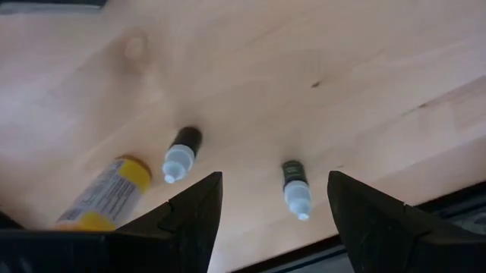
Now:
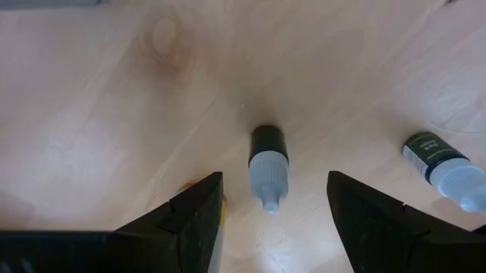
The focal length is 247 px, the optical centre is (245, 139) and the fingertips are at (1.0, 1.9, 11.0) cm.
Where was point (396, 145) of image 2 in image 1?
[278, 165]
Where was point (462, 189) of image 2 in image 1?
[293, 198]
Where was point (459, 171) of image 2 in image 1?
[297, 188]
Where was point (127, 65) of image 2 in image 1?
[101, 59]
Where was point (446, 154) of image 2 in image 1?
[297, 177]
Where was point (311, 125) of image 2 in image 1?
[223, 136]
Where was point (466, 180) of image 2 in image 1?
[298, 193]
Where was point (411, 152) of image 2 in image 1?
[282, 171]
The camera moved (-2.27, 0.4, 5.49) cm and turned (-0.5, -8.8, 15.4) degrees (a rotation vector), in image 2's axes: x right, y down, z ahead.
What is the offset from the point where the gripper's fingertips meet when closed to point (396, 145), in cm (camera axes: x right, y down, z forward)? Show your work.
Match in image 1: (278, 165)
Lens distortion: small
Corrected for the turn = (278, 165) rotated by (0.5, 8.8, -15.4) degrees = (323, 148)
Parallax in x = 323 - 396 = -73 px
Pixels from centre = 323 - 245 = 78 px
Depth = (focal length * move right - pixels from centre * move ahead) / parallax = (247 * (-2.27) - 78 * 5.49) / (-73) = (-560.69 - 428.22) / (-73) = -988.91 / (-73) = 13.5 cm
Right of the camera = (x - centre x) * depth / focal length = (396 - 245) * 13.5 / 247 = 8.3 cm
Down from the camera = (y - centre y) * depth / focal length = (145 - 139) * 13.5 / 247 = 0.3 cm
Offset = (right, down, depth) - fingertips = (8.3, 0.3, 13.5) - (1.0, 1.9, 11.0) = (7.3, -1.6, 2.5) cm
Between the fingers? no
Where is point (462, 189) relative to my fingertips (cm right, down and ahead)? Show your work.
Match in image 1: (293, 198)
Lens distortion: small
Corrected for the turn = (293, 198) rotated by (0.5, 8.8, -15.4) degrees = (348, 178)
Parallax in x = 348 - 462 = -114 px
Pixels from centre = 348 - 245 = 103 px
Depth = (focal length * move right - pixels from centre * move ahead) / parallax = (247 * (-2.27) - 103 * 5.49) / (-114) = (-560.69 - 565.47) / (-114) = -1126.16 / (-114) = 9.9 cm
Right of the camera ≈ 8.9 cm
Down from the camera ≈ 2.1 cm
Offset = (right, down, depth) - fingertips = (8.9, 2.1, 9.9) - (1.0, 1.9, 11.0) = (7.9, 0.2, -1.1) cm
Between the fingers? no
